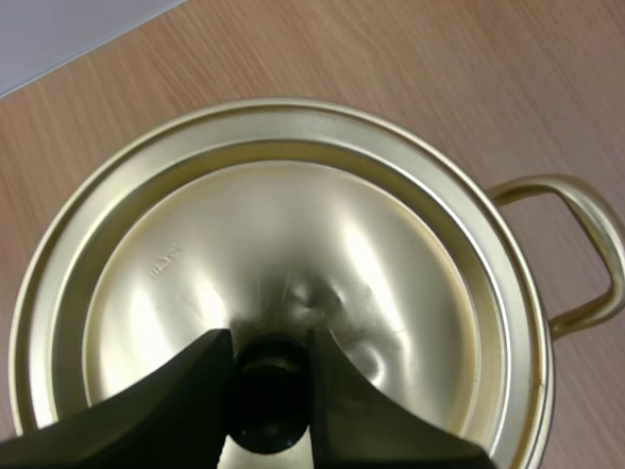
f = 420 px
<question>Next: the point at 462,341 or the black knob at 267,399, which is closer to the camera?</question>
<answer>black knob at 267,399</answer>
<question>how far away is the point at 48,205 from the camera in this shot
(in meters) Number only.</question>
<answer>0.247</answer>
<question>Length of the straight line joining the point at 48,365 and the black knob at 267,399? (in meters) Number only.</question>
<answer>0.084</answer>
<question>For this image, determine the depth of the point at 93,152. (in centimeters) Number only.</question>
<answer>24.8</answer>
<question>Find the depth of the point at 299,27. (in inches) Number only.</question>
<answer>9.6</answer>
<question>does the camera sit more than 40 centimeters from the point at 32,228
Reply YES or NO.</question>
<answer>NO</answer>
